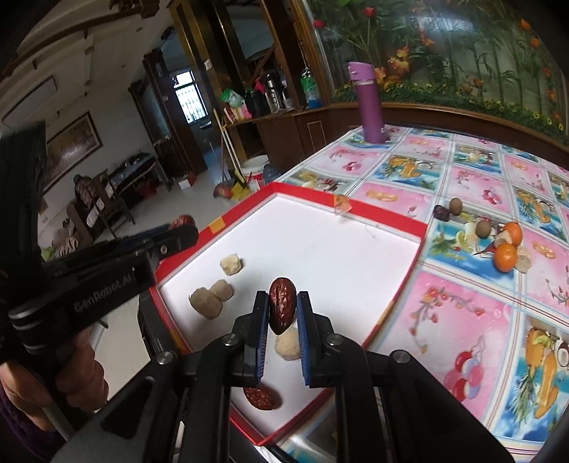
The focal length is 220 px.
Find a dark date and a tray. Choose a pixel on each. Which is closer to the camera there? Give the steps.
Dark date: at (283, 291), depth ≈ 11.7 cm
Tray: at (354, 259), depth ≈ 23.2 cm
Depths: 11.7 < 23.2
Closer to the camera: dark date
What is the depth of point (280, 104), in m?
1.584
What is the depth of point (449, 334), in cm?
13.6
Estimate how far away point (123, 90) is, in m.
2.888
